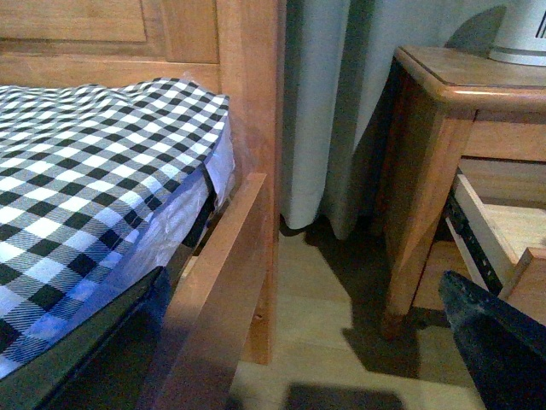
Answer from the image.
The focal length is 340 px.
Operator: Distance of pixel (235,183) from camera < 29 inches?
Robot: Yep.
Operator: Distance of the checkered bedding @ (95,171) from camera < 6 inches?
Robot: Nope.
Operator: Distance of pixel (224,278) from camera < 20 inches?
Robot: Yep.
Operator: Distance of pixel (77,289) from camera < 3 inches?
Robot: Nope.
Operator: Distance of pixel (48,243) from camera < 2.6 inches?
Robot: Nope.
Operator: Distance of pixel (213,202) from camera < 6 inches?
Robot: Nope.
